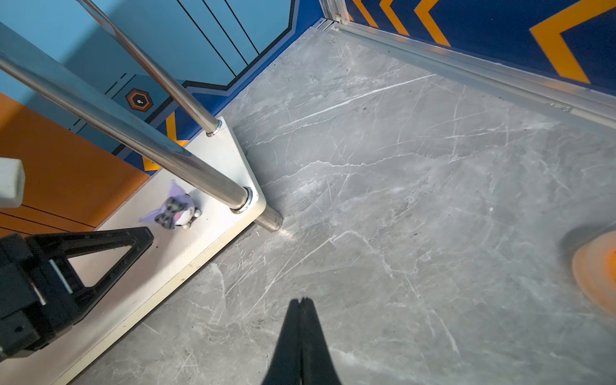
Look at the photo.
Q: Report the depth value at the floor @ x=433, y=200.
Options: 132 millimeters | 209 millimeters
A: 209 millimeters
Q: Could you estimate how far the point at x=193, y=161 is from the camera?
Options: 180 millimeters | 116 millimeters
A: 180 millimeters
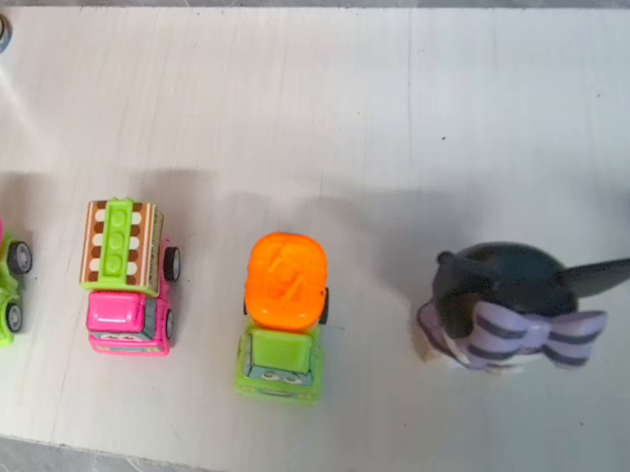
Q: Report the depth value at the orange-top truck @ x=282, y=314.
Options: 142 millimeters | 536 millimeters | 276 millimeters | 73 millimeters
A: 142 millimeters
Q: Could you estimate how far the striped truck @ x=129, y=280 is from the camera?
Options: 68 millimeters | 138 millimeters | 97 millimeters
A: 138 millimeters
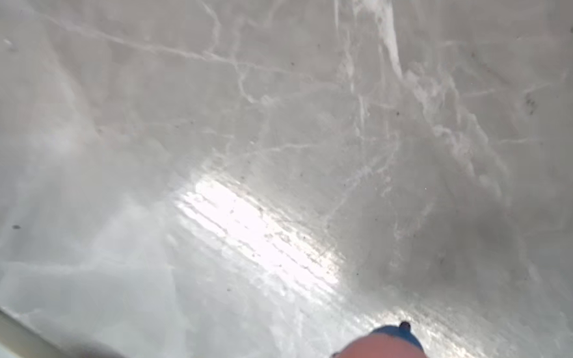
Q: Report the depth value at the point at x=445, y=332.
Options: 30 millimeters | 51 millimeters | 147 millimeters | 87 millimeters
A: 147 millimeters
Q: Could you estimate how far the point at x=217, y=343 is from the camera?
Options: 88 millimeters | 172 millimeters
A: 172 millimeters
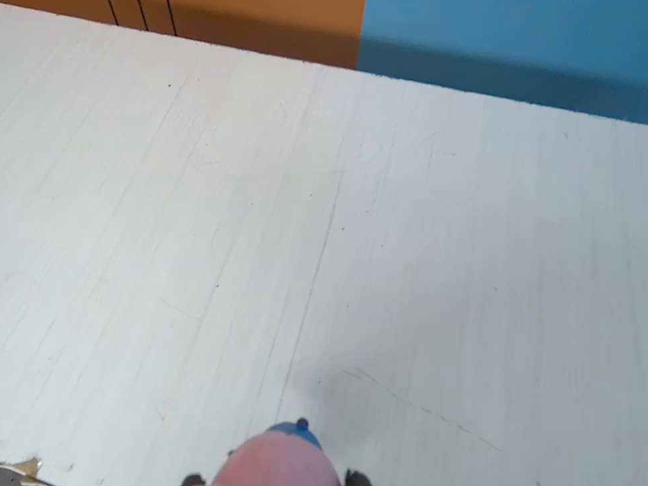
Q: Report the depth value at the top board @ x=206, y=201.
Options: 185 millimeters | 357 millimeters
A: 185 millimeters
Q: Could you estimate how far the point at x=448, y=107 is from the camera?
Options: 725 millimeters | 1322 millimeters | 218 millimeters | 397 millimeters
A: 218 millimeters
